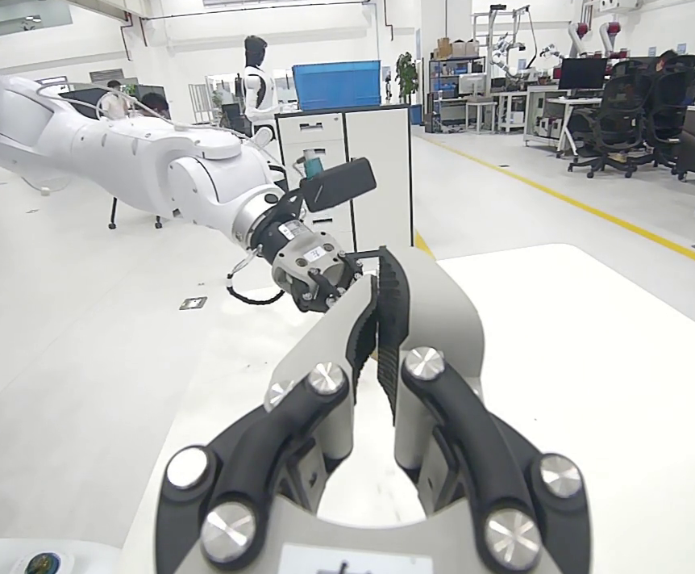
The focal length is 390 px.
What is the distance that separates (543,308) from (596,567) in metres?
0.313

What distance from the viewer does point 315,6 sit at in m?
5.712

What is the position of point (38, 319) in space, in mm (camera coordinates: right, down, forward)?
(-1670, 173, 2050)

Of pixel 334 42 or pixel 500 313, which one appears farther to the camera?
pixel 334 42

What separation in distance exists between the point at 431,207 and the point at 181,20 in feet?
17.512

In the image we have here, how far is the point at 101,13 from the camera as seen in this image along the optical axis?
17.753ft

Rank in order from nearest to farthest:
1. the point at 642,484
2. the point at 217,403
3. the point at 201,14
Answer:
the point at 642,484
the point at 217,403
the point at 201,14

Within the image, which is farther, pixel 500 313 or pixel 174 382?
pixel 174 382

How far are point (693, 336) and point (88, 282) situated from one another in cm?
283.7

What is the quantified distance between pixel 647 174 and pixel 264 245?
432.7 centimetres

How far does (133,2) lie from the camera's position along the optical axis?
571.5 centimetres

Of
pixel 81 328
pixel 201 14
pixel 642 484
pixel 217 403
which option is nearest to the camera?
pixel 642 484

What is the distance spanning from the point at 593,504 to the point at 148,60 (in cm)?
748.7

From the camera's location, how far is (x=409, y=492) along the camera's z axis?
296 mm

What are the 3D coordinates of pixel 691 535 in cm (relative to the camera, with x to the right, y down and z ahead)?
(22.4, 16.3, 23.3)

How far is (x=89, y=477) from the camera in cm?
112.4

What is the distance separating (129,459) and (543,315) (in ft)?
4.067

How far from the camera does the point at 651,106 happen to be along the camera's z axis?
10.861 feet

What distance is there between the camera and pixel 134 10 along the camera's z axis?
18.310 ft

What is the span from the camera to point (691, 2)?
4579mm

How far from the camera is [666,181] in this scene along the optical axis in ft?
10.415

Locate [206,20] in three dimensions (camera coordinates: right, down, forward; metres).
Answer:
(-2.176, -4.147, 5.685)

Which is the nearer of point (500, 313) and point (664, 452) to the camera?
point (664, 452)
